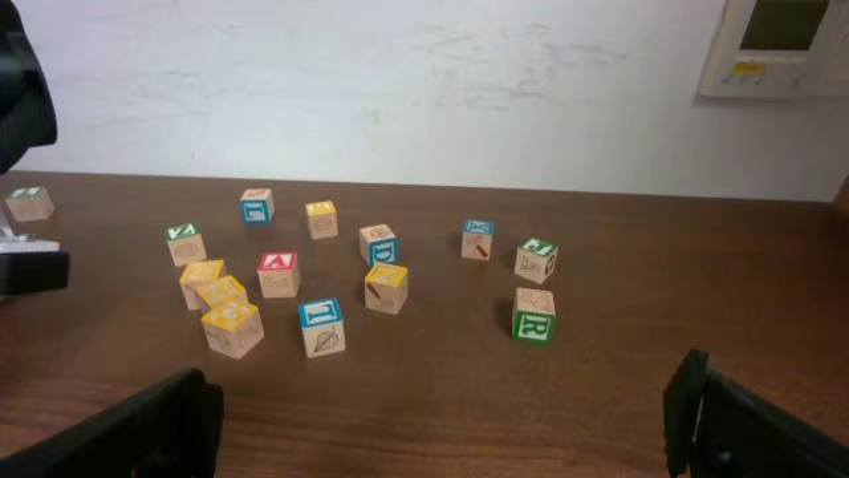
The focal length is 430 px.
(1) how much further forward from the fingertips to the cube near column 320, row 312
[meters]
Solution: 0.203 m
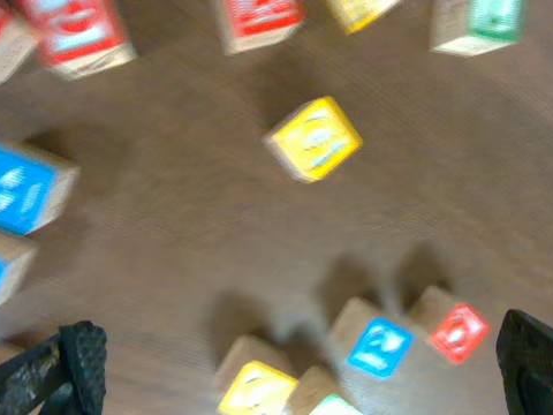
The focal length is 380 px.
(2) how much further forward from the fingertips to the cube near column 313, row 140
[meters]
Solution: 0.107 m
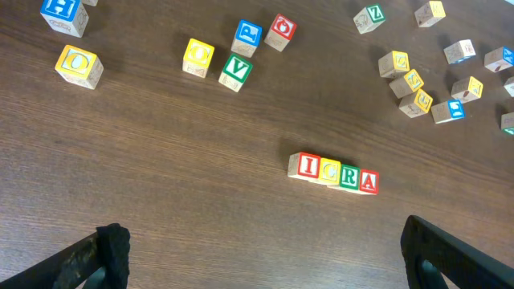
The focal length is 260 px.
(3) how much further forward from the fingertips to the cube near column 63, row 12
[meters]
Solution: 0.234 m
